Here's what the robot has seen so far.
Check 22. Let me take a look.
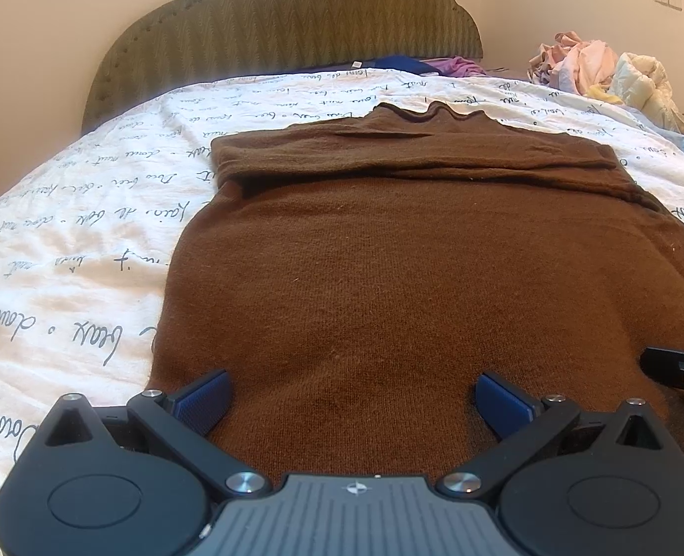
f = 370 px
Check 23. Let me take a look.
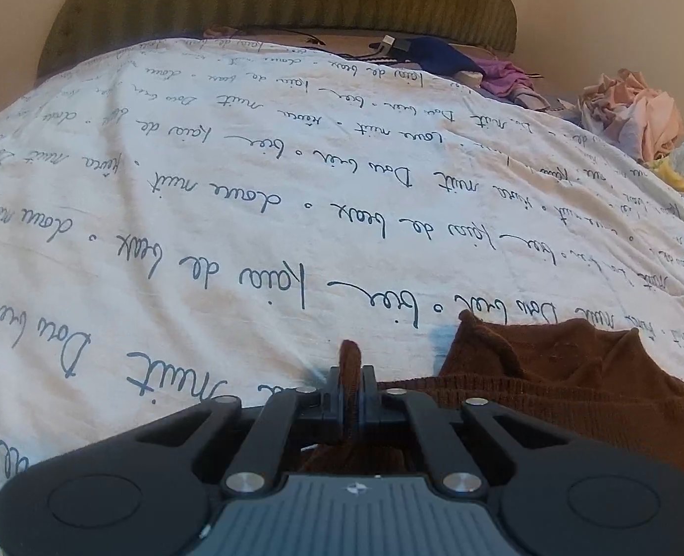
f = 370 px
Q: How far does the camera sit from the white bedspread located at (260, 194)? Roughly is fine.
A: 0.24 m, roughly.
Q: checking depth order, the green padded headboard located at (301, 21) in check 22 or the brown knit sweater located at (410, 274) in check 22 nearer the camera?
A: Should be the brown knit sweater.
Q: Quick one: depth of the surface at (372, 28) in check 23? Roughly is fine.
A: Roughly 1.04 m.
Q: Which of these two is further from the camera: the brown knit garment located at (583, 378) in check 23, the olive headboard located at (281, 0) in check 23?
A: The olive headboard is the farther one.
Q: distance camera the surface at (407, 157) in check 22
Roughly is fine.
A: That's 0.29 m.
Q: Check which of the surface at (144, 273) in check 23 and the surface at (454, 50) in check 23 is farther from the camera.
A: The surface at (454, 50) in check 23 is further away.
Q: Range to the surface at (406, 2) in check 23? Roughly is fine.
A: Somewhere near 1.03 m.
